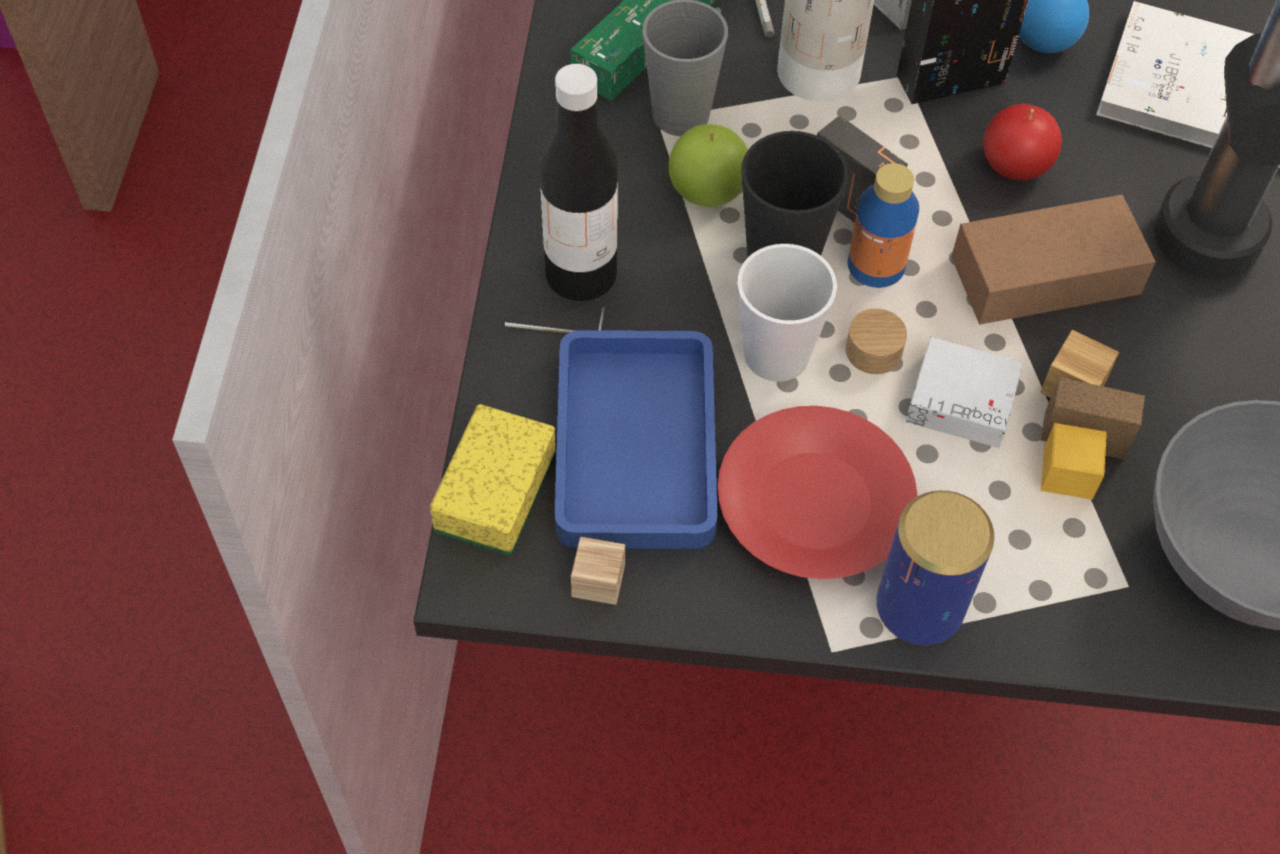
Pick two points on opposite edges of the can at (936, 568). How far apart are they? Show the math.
Physical span ≈ 6.4 cm
Edge pixels: (889, 553), (978, 582)
Span in the image = √((978 - 889)² + (582 - 553)²) = 94 px
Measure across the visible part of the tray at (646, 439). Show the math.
Physical span ≈ 12.1 cm
Edge pixels: (557, 438), (714, 440)
Span in the image = √((714 - 557)² + (440 - 438)²) = 157 px
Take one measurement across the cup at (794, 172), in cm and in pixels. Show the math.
Physical span ≈ 9.4 cm
Edge pixels: (793, 131), (796, 244)
Span in the image = √((796 - 793)² + (244 - 131)²) = 113 px
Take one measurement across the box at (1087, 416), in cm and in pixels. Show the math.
Physical span ≈ 7.0 cm
Edge pixels: (1047, 408), (1139, 428)
Span in the image = √((1139 - 1047)² + (428 - 408)²) = 94 px
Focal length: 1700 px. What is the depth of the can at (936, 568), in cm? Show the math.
Distance = focal length × physical span / span in the image = 1700 × 6.4 / 94 = 115.7 cm
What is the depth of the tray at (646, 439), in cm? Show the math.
Distance = focal length × physical span / span in the image = 1700 × 12.1 / 157 = 131.0 cm
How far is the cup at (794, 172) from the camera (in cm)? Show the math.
Distance = focal length × physical span / span in the image = 1700 × 9.4 / 113 = 141.4 cm
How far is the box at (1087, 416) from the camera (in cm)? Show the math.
Distance = focal length × physical span / span in the image = 1700 × 7.0 / 94 = 126.6 cm
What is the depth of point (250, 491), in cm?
115.7
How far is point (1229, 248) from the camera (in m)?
1.40
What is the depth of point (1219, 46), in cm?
154.6
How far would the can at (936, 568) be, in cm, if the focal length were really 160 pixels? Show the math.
Distance = focal length × physical span / span in the image = 160 × 6.4 / 94 = 10.9 cm
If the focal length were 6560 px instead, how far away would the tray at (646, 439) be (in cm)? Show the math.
Distance = focal length × physical span / span in the image = 6560 × 12.1 / 157 = 505.6 cm
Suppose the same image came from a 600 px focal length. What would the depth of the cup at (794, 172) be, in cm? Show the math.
Distance = focal length × physical span / span in the image = 600 × 9.4 / 113 = 49.9 cm
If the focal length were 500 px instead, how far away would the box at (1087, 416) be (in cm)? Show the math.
Distance = focal length × physical span / span in the image = 500 × 7.0 / 94 = 37.2 cm
